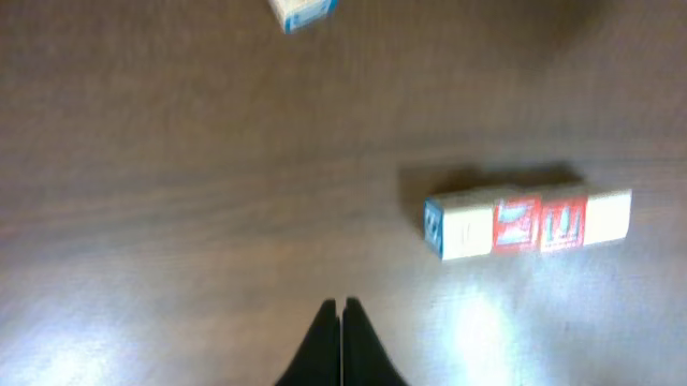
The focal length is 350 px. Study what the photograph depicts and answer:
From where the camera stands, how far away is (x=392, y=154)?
8.49 inches

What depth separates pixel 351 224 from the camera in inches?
8.72

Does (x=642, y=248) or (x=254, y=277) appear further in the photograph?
(x=642, y=248)

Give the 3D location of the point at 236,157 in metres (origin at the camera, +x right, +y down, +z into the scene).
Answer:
(-0.063, -0.021, 0.203)

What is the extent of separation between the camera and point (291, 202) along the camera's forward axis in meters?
0.213

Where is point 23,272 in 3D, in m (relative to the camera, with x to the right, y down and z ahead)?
(-0.185, 0.046, 0.199)

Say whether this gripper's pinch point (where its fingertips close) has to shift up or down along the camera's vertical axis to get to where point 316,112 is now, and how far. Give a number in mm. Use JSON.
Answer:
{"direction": "up", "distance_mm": 82}

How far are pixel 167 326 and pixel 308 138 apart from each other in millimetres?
148

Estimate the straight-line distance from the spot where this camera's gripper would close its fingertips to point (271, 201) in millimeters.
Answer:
127

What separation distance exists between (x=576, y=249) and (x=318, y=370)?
0.257 metres

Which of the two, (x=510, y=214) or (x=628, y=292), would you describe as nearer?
(x=510, y=214)

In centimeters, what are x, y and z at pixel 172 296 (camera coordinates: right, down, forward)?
(-10.7, 6.4, 21.5)

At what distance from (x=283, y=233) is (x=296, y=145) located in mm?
55

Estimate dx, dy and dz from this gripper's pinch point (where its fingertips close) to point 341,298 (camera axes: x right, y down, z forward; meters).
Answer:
(-0.001, 0.036, 0.137)

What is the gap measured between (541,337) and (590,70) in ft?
0.637

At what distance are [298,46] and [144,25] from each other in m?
0.081

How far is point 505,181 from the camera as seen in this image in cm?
23.1

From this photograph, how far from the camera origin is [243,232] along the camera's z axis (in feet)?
0.697

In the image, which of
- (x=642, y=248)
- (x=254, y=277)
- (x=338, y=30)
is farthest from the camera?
(x=642, y=248)

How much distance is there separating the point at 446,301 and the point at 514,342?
70mm

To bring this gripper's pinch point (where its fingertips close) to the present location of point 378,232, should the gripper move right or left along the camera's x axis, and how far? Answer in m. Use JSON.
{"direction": "right", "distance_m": 0.023}

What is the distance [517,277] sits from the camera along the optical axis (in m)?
0.249

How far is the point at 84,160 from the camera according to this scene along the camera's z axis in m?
0.191

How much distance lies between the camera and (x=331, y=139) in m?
0.208

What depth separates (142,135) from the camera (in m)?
0.192

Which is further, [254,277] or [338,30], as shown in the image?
[254,277]

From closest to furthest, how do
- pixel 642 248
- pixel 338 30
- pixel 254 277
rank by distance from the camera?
pixel 338 30 → pixel 254 277 → pixel 642 248
